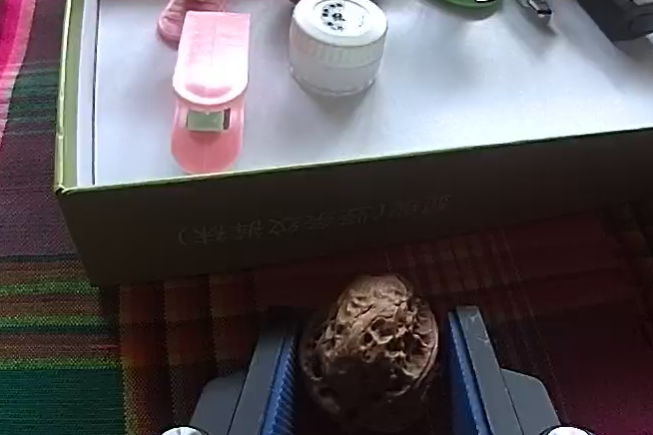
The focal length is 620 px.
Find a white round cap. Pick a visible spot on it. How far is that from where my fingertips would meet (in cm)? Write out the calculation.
Where the fingertips would meet: pixel (369, 329), depth ≈ 13.1 cm
White round cap: pixel (339, 29), depth ≈ 16.3 cm
Forward = object depth - fingertip depth = 16.3 - 13.1 = 3.2 cm
Right of the fingertips ≈ -0.8 cm
Down from the fingertips ≈ -7.3 cm
Total distance = √(forward² + right² + down²) = √(3.2² + (-0.8)² + (-7.3)²) = 8.0 cm
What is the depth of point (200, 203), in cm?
10.9
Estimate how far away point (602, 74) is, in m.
0.204
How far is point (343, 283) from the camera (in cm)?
13.8
